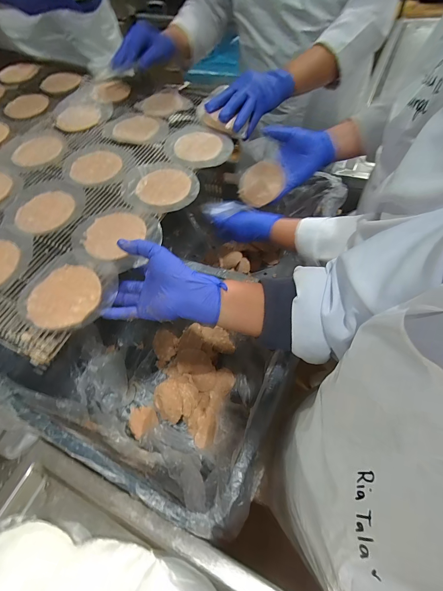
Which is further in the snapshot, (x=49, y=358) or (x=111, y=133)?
(x=111, y=133)

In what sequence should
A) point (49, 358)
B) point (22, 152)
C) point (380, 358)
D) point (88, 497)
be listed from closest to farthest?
point (380, 358) → point (49, 358) → point (88, 497) → point (22, 152)

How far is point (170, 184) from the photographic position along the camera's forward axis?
46.0cm

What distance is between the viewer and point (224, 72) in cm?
153.9

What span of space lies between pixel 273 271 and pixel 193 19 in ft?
2.19

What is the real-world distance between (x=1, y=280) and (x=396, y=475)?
0.47 meters

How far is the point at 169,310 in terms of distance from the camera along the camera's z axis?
1.087ft

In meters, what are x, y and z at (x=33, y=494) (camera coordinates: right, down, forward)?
(-0.283, 0.301, 0.433)

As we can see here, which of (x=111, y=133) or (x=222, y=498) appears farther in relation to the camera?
(x=111, y=133)

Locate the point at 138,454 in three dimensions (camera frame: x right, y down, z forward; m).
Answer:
(-0.150, 0.289, 0.519)

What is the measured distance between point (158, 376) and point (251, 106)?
0.63 metres

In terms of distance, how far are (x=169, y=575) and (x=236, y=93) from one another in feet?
2.48

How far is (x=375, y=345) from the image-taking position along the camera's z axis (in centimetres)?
23.6

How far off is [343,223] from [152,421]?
0.57 metres

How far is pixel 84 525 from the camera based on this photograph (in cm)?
40.0

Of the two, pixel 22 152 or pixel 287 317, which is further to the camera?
pixel 22 152

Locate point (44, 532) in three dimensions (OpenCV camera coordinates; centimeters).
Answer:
(-23.0, 30.9, 37.4)

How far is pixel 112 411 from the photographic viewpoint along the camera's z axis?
0.67 meters

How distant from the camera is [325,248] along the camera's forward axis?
0.42 meters

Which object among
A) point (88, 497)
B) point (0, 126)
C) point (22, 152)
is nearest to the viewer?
point (88, 497)

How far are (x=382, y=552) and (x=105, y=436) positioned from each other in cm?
49.8

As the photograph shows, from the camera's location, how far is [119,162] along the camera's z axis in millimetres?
503

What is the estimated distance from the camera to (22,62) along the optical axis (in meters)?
0.70
